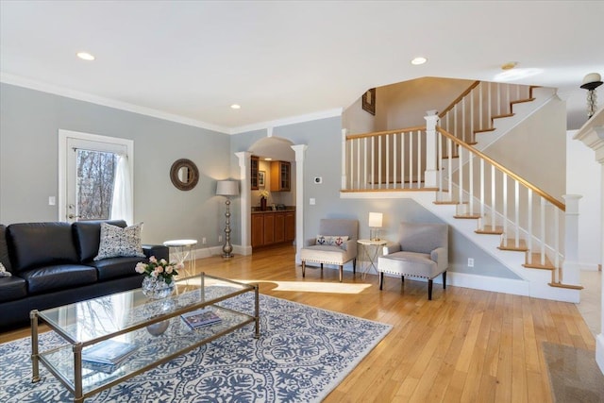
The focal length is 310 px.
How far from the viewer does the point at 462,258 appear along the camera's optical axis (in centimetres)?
404

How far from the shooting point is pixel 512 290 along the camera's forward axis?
369 cm

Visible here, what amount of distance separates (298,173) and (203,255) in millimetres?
2459

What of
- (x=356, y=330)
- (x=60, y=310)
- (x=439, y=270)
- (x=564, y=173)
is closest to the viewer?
(x=60, y=310)

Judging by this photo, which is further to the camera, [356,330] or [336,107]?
[336,107]

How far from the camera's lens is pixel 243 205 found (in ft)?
20.7

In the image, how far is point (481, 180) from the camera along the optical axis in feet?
12.9

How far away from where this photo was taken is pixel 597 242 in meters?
4.78

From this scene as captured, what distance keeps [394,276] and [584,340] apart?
7.50ft

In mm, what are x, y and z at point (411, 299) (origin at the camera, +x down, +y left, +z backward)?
(1128, -1253, -3512)

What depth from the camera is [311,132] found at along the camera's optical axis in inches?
213

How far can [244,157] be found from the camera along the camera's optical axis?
6.21 m

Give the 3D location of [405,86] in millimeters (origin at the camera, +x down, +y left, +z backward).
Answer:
(-2483, -2228, -6590)

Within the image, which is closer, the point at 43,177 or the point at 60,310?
the point at 60,310

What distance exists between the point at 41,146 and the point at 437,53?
192 inches

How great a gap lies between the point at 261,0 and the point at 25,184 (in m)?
3.76

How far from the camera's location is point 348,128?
537 cm

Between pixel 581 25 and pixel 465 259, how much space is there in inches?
105

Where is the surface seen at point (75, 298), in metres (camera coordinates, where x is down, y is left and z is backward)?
(0.94, 2.20, -2.96)

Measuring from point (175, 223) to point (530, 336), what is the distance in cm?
515

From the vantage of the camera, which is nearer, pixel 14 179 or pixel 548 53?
pixel 548 53

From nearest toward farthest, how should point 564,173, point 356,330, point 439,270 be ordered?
point 356,330
point 439,270
point 564,173

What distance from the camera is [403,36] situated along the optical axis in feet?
9.04
